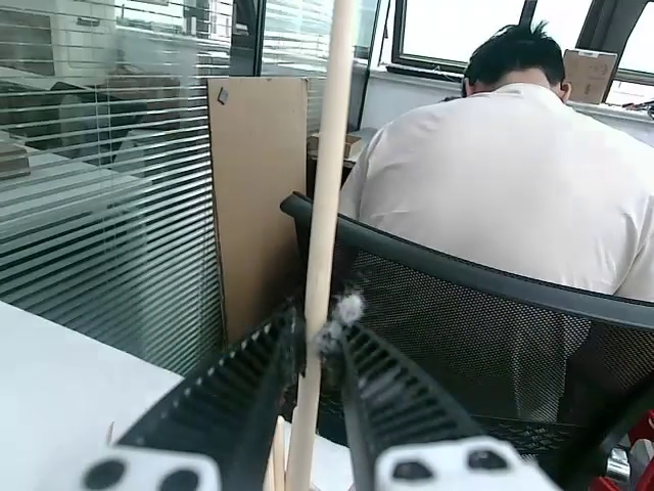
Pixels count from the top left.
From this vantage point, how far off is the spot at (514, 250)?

Somewhere near 0.624 meters.

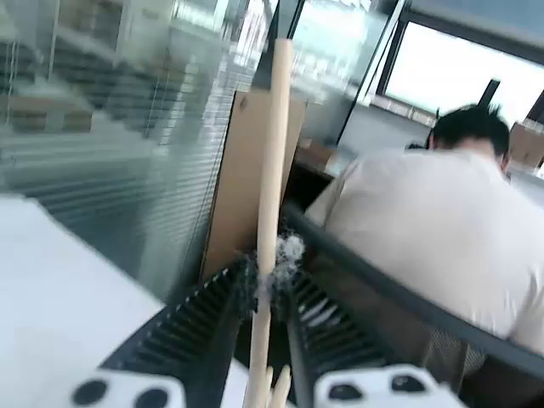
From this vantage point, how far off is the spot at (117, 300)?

Somewhere near 0.562 meters.

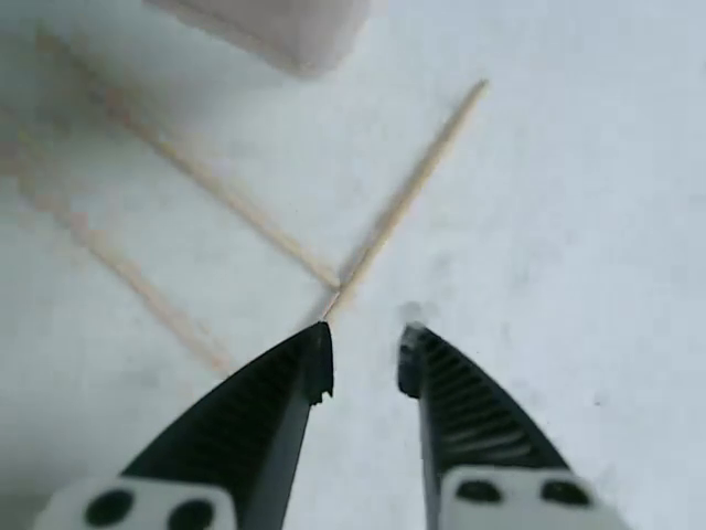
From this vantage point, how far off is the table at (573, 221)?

Somewhere near 0.255 meters.

